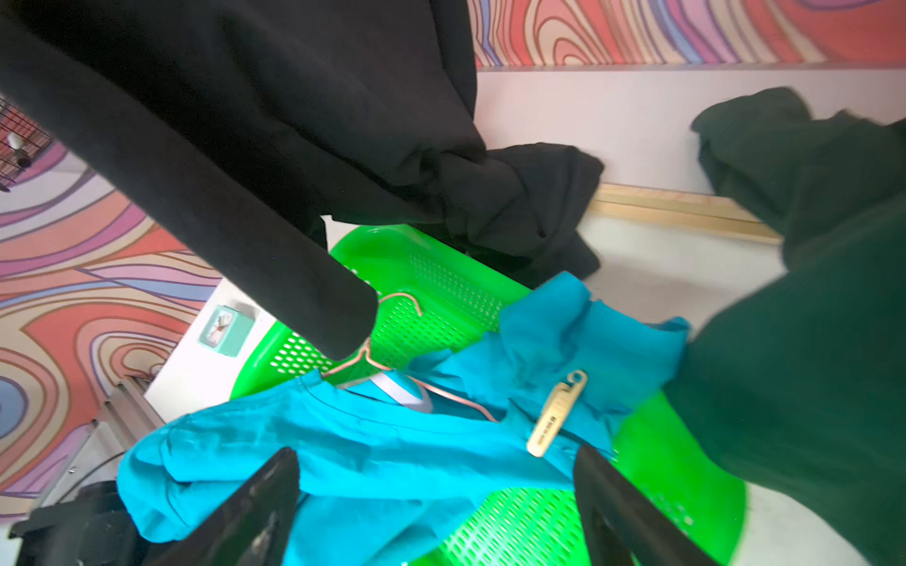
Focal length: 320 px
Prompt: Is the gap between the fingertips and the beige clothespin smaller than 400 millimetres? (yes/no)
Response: yes

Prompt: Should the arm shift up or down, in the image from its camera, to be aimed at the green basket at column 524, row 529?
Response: down

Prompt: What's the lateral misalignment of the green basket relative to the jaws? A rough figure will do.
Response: right: 73 millimetres

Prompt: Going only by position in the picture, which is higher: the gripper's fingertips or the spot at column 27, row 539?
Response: the gripper's fingertips

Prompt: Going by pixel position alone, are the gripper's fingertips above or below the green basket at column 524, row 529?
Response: above

